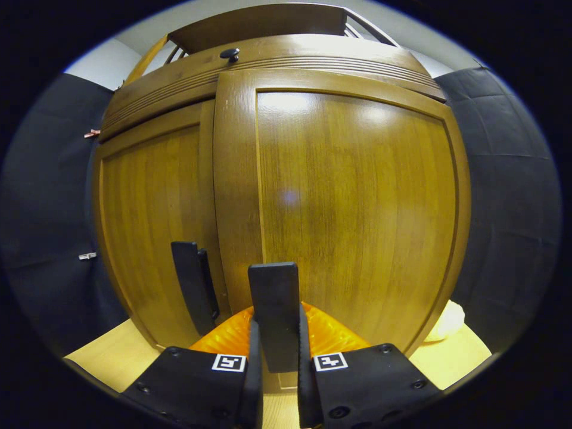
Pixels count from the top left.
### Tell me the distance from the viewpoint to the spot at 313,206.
approx. 16.3cm

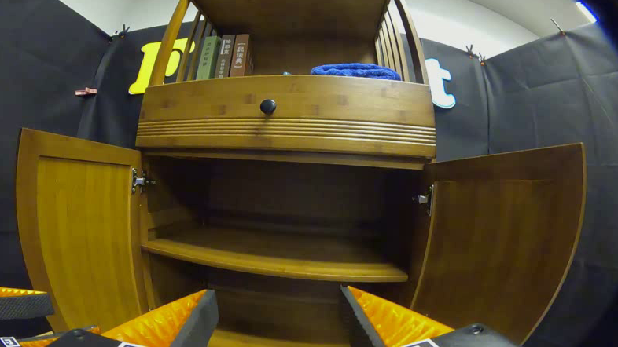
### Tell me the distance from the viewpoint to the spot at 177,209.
approx. 55.2cm

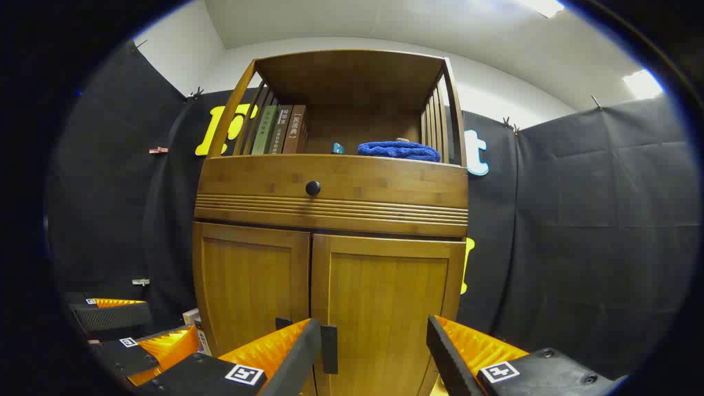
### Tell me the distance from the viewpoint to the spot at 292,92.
approx. 71.4cm

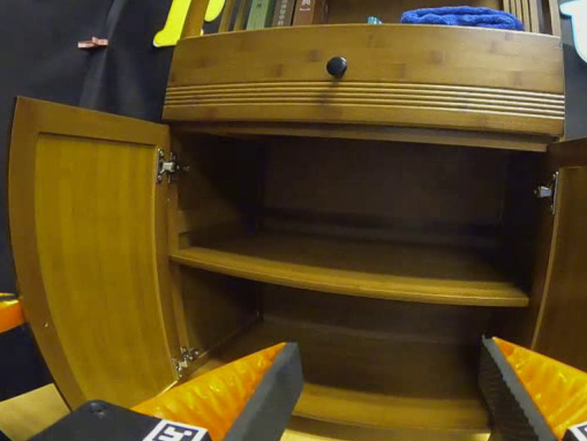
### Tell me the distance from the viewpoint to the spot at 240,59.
approx. 45.7cm

